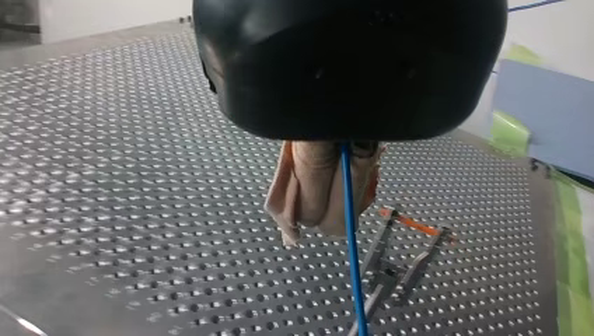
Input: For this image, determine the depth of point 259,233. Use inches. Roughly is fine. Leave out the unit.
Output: 17
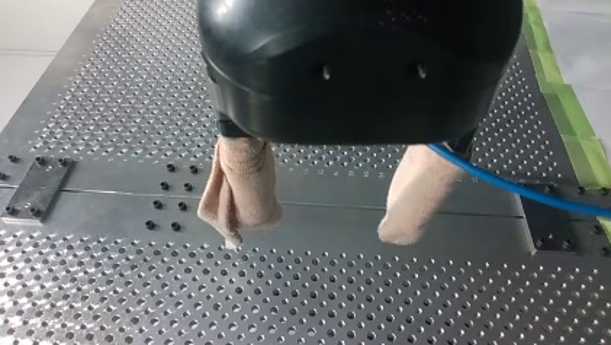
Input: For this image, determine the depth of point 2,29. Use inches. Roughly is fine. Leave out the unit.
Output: 69
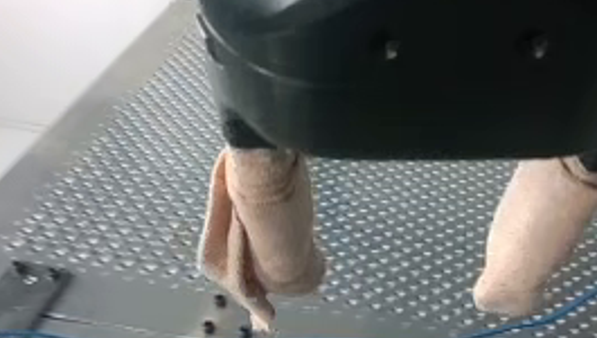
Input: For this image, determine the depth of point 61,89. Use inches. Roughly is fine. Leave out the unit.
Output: 75
